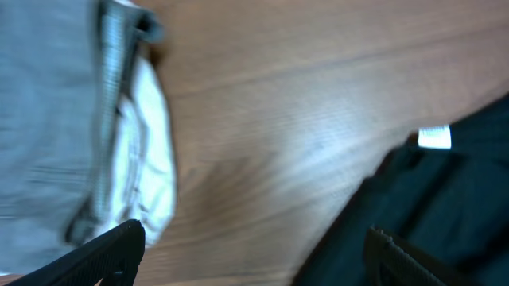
I need the approach-axis distance from the fingertips to the black T-shirt near [429, 183]. Measure in cm. No need to be exact. Number only.
14

After a 20cm push forward along its pointing axis, is the end effector still shy of the grey garment near [48, 111]? (Y/N)
N

The grey garment near [48, 111] — how much sideways and how much up or down to line up? Measure in cm. No need to be exact. Number only. Positive means left and down.
(17, 0)

